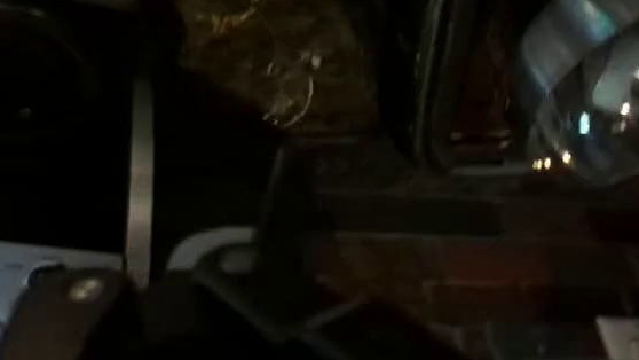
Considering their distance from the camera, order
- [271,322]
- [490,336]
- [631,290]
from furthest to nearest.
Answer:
[631,290]
[490,336]
[271,322]

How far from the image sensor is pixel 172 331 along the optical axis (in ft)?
0.378

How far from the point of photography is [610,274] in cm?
77.7

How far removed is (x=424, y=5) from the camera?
37.8 centimetres

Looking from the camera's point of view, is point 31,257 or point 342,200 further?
point 342,200

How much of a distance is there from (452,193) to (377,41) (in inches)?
14.80

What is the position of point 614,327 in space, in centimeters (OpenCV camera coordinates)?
(26.1, 13.0, 74.1)

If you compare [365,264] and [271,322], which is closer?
[271,322]

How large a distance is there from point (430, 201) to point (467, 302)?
107 mm

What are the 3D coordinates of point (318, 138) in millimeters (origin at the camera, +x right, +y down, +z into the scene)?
(0, -36, 724)

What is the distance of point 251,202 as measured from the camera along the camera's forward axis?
0.759m

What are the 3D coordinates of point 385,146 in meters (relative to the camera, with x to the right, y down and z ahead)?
(0.059, -0.030, 0.743)

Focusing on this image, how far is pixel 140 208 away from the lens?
49.4 centimetres

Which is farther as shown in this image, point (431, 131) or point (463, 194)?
point (463, 194)

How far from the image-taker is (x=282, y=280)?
0.115 meters

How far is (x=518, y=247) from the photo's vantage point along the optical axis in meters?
0.776

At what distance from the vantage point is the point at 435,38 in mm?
390

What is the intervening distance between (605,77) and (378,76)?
0.405ft

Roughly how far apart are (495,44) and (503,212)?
417mm

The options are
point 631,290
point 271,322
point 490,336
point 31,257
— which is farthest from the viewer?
point 631,290

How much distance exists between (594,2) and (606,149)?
0.300ft

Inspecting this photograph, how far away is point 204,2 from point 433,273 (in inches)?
12.29

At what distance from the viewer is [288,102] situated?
2.250 ft
